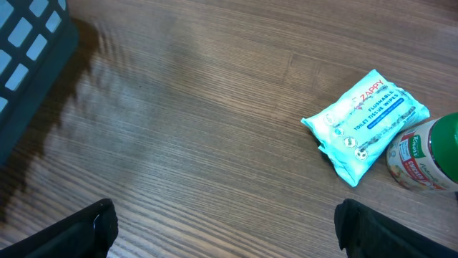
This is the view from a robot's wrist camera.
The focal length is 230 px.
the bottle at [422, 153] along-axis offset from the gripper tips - 105 millimetres
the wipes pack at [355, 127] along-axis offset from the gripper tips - 146 millimetres
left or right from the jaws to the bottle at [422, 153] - right
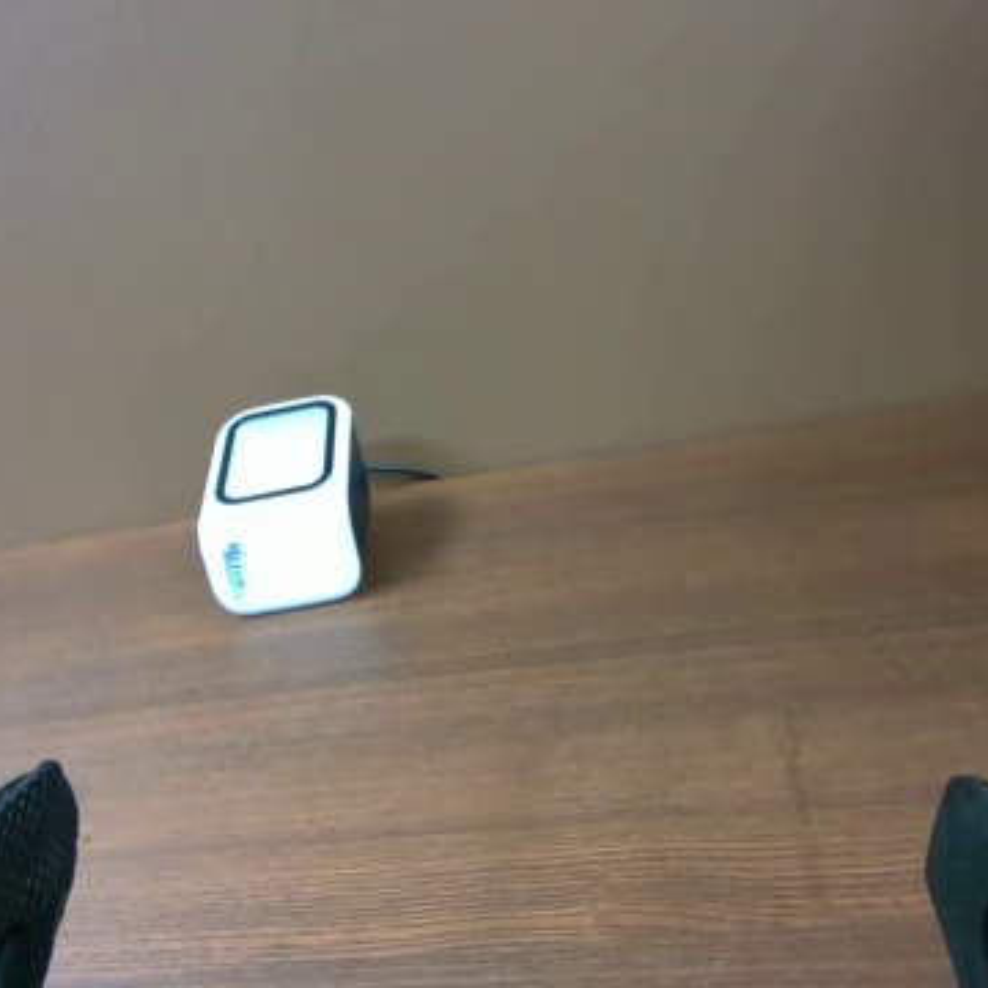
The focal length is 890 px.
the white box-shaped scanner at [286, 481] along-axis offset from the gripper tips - 401 millimetres
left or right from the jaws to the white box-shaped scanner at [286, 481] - left
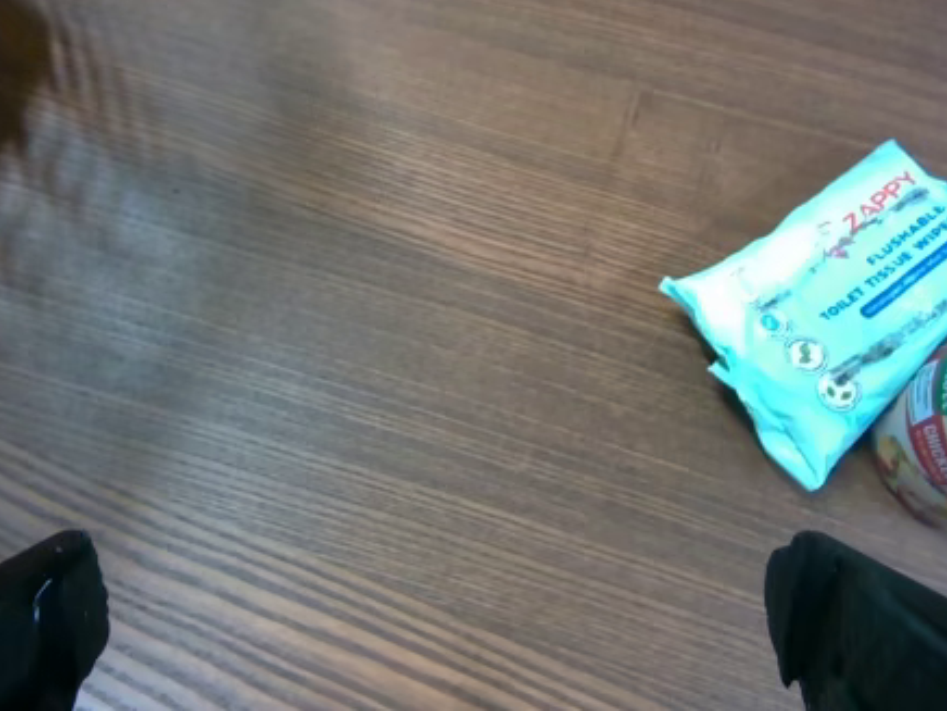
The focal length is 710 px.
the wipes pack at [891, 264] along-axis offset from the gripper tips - 156 millimetres
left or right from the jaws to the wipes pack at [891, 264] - right
